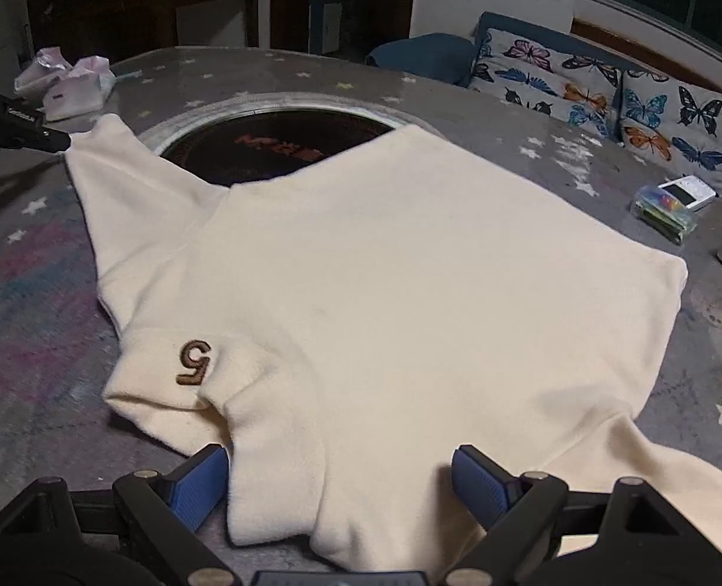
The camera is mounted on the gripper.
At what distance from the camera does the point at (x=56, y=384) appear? ~6.9 inches
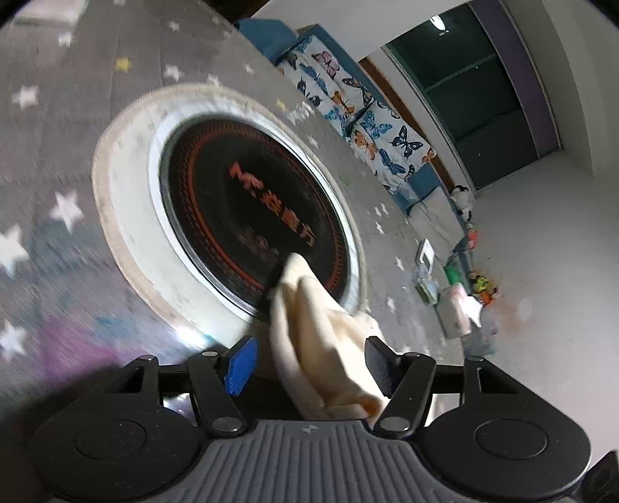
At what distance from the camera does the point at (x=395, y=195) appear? ~82.0 inches
